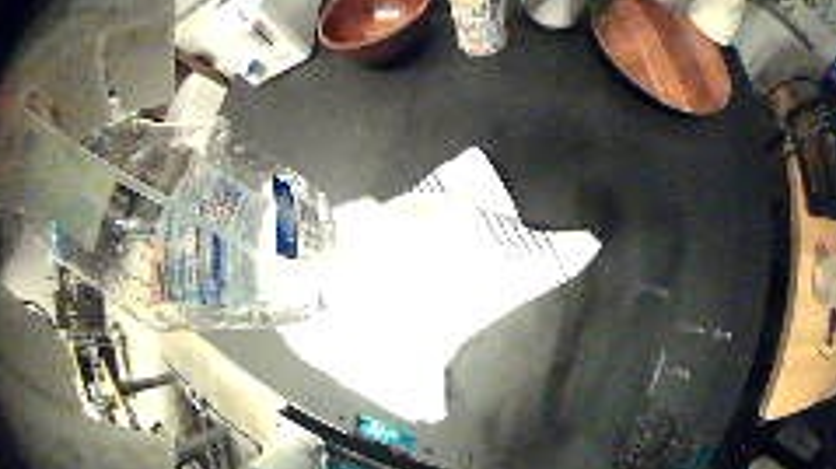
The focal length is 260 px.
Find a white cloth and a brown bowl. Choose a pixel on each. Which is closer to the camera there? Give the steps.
White cloth: at (428, 264), depth ~ 29.1 cm
Brown bowl: at (372, 22), depth ~ 37.4 cm
Depths: 29.1 < 37.4
Closer to the camera: white cloth
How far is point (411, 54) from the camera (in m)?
0.38
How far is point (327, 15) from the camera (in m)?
0.31
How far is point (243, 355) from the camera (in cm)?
38.1
